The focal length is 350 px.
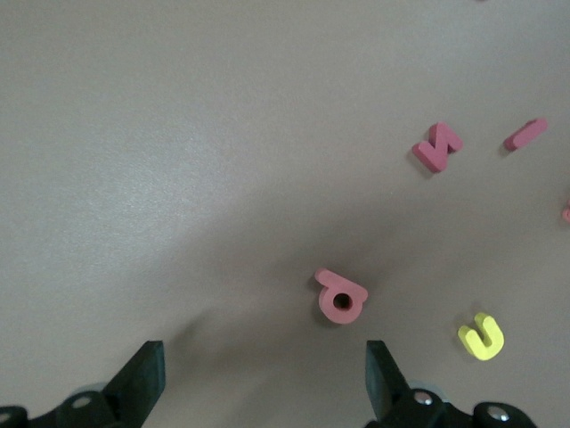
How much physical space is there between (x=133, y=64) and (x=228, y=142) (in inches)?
2.60

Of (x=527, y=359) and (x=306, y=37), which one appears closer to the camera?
(x=306, y=37)

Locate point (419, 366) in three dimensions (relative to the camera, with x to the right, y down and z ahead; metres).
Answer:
(0.083, 0.094, 0.216)

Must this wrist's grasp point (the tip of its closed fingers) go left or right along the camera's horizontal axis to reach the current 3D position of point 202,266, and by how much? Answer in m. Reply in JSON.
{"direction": "left", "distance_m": 0.038}

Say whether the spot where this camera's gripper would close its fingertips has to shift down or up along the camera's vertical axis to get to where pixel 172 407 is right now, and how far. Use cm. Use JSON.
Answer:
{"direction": "down", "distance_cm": 4.3}

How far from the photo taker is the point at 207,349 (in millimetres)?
194

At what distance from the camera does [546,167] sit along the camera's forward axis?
23.2 centimetres

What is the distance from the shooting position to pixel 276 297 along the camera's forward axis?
0.201 m

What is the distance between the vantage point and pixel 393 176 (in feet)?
0.700

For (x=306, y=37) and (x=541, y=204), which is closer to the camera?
(x=306, y=37)

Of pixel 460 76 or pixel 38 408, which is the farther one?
pixel 460 76

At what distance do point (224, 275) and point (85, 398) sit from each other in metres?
0.098

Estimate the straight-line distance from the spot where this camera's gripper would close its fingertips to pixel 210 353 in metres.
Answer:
0.047

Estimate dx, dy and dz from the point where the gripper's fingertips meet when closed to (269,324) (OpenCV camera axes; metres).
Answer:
(0.000, -0.001, 0.036)

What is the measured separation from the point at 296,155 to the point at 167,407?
0.160m

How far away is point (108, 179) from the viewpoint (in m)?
0.186

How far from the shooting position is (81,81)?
183mm

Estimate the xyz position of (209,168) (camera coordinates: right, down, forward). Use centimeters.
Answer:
(-4.4, -2.8, 19.5)

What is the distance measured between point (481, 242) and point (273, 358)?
0.497 feet

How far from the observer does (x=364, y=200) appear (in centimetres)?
21.0

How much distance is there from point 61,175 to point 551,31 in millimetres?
320

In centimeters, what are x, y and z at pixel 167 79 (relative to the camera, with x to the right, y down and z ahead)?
(-6.7, -7.7, 19.1)

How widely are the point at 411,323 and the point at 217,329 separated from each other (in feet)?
0.391

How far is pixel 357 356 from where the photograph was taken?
209mm

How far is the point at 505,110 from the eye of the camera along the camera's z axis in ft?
0.744
